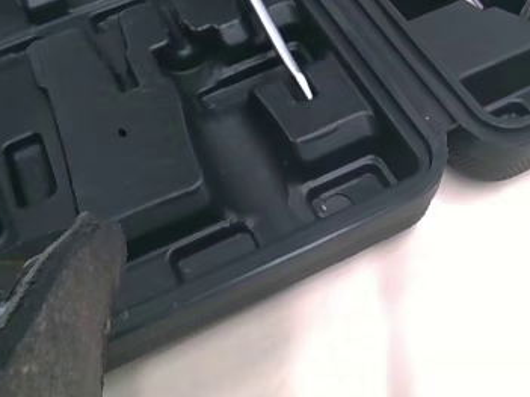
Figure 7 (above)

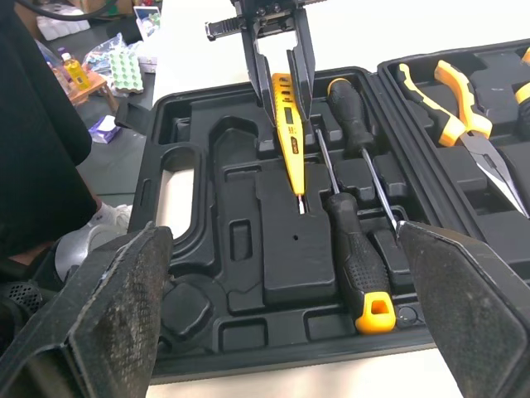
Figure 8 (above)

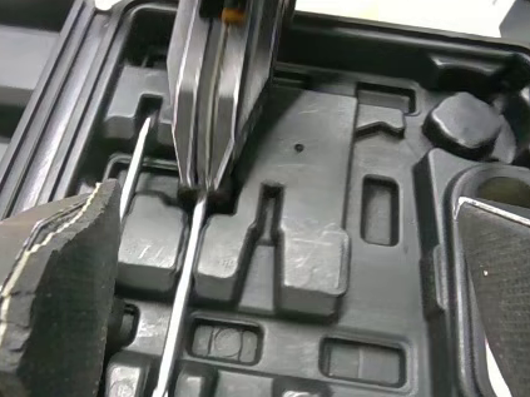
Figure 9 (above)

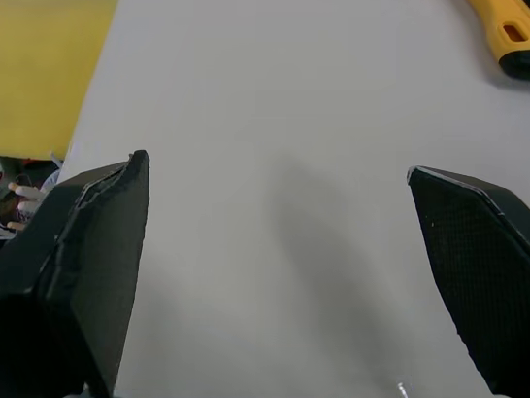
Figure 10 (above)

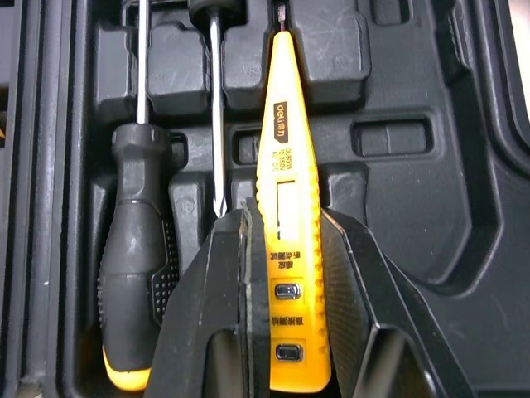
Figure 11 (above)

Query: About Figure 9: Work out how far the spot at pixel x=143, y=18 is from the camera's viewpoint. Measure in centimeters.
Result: 21.7 cm
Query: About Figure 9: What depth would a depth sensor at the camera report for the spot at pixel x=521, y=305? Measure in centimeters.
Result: 8.0 cm
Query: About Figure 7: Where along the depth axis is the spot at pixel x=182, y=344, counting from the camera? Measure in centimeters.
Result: 17.2 cm
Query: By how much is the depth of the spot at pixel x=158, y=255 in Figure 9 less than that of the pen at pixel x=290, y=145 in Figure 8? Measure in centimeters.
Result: 6.8 cm
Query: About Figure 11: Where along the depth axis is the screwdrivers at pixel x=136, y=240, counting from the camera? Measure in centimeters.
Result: 10.4 cm
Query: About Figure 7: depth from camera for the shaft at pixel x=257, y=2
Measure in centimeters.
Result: 20.8 cm
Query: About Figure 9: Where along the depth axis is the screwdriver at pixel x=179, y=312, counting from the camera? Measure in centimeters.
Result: 15.5 cm
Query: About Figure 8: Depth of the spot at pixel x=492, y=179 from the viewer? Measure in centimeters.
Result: 19.7 cm
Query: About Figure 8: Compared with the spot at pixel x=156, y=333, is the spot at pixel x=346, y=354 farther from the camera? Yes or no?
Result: yes
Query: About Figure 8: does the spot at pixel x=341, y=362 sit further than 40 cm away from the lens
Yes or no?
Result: no
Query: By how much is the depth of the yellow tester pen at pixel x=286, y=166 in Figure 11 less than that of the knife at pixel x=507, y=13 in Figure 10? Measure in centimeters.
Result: 6.0 cm
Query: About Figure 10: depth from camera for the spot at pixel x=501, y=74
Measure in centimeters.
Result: 15.3 cm
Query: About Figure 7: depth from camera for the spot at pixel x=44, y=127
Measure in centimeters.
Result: 21.1 cm
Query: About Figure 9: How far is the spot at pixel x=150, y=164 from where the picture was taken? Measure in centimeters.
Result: 19.1 cm
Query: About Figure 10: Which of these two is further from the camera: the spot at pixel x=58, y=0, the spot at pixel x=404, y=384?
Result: the spot at pixel x=58, y=0
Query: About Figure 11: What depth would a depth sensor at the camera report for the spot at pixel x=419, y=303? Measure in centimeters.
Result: 6.2 cm
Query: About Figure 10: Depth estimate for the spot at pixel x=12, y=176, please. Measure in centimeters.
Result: 81.9 cm
